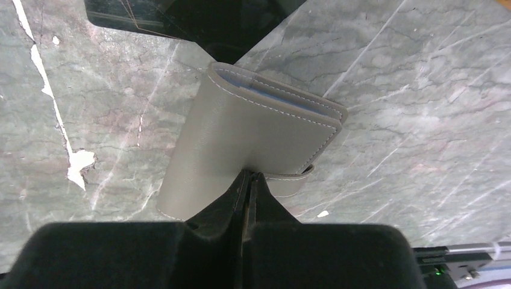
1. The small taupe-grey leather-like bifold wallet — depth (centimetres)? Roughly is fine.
around 12 cm
